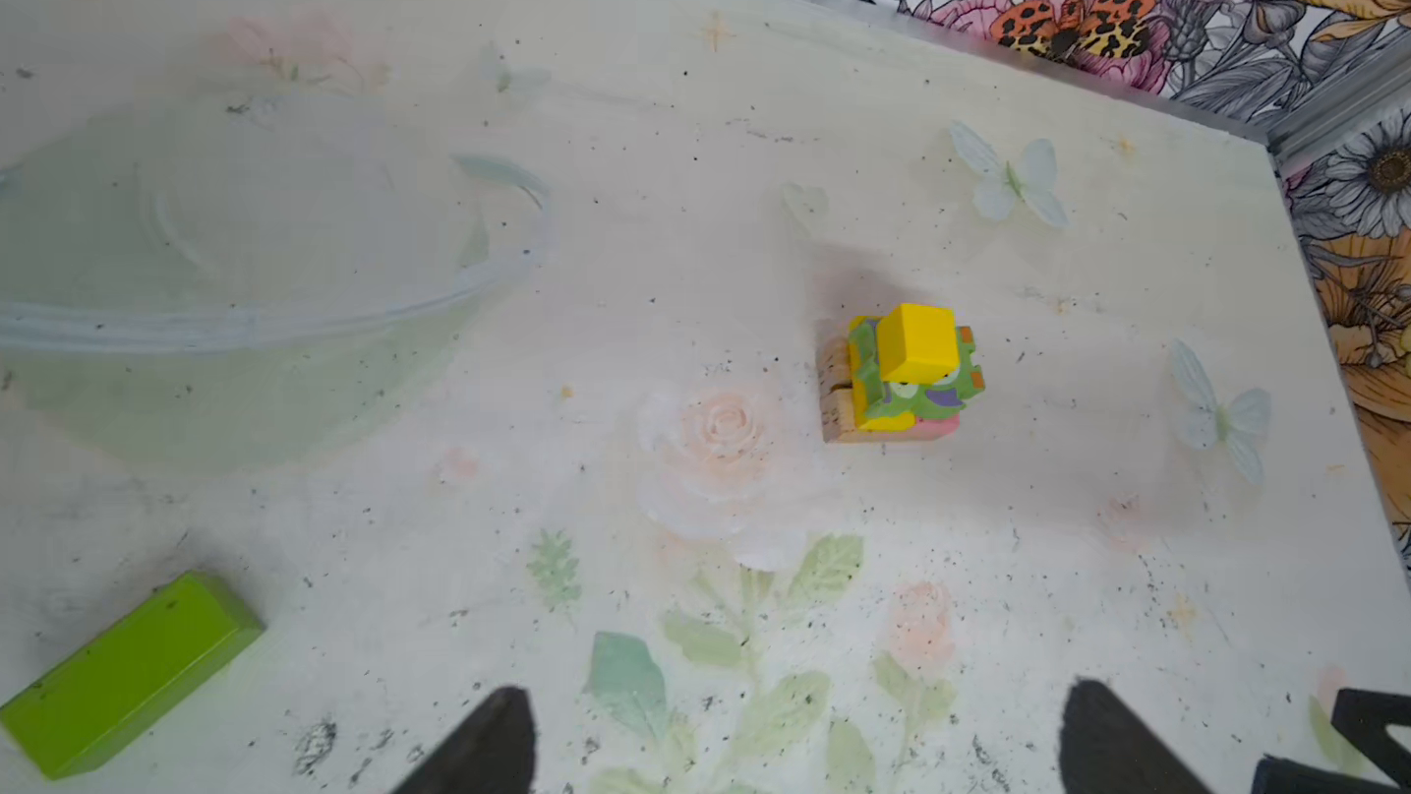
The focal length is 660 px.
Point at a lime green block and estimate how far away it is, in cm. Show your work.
Position in the image: (126, 674)
Opposite edges: (101, 634), (162, 715)
Apparent span = √((162 - 101)² + (715 - 634)²) = 101 px
Real span ≈ 3.4 cm
Depth = focal length × real span / apparent span = 660 × 3.4 / 101 = 22.2 cm
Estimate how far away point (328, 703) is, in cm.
27.3
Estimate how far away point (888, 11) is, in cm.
56.7
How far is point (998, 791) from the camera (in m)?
0.359
